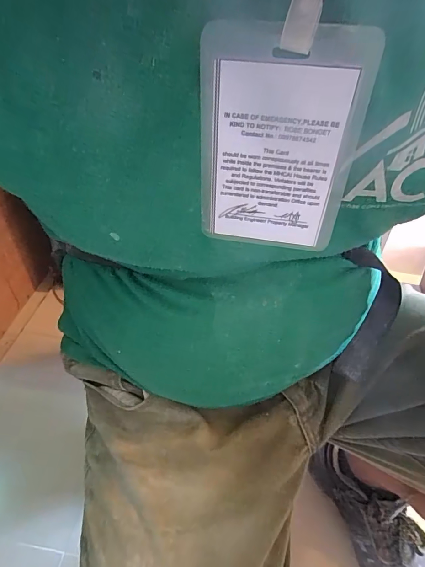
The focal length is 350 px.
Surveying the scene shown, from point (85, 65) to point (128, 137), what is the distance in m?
0.032

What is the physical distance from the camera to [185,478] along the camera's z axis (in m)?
0.302

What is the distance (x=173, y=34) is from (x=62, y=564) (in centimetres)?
66.9

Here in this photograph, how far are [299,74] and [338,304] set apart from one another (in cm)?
17.7

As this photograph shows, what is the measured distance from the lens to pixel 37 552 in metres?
0.527

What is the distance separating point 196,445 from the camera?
12.34 inches

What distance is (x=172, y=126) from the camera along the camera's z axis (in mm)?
162

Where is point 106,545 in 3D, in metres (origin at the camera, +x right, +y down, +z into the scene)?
(-0.088, 0.218, 0.292)

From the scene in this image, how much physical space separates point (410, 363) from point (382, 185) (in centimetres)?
18.1

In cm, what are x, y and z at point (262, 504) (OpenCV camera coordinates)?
(4.2, 18.1, 28.9)

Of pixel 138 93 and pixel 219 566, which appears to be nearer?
pixel 138 93

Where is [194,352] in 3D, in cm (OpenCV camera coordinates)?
(-1.3, 5.1, 26.0)

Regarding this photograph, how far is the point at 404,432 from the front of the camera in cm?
29.1

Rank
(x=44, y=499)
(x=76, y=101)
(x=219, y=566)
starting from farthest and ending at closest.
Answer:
(x=44, y=499), (x=219, y=566), (x=76, y=101)

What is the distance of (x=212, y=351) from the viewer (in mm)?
258

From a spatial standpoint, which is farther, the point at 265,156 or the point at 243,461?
the point at 243,461

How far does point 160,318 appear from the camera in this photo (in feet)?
0.848

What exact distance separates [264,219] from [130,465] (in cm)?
25.3

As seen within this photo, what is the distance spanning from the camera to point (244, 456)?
0.306 metres

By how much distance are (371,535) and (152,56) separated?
2.039ft

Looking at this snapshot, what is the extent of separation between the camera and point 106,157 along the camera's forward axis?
0.164 metres

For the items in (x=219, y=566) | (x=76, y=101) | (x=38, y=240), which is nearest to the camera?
(x=76, y=101)

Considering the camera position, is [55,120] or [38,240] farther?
[38,240]
